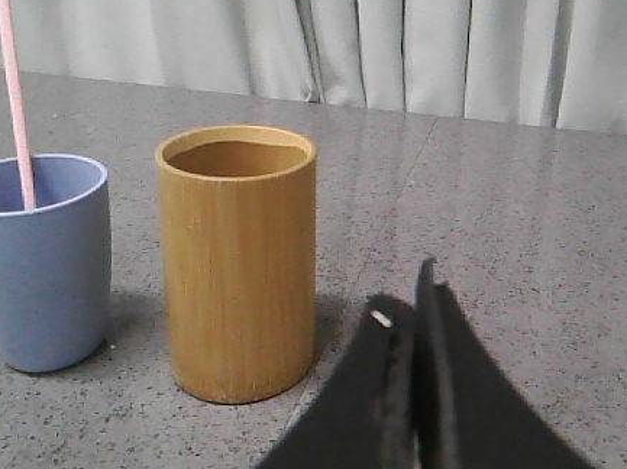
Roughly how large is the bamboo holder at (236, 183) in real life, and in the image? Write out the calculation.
True size ≈ 14.9 cm
Edges: (234, 126), (251, 400)
Size in the image = √((251 - 234)² + (400 - 126)²) = 275 px
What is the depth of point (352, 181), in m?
0.66
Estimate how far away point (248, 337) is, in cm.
36.9
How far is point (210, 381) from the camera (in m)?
0.38
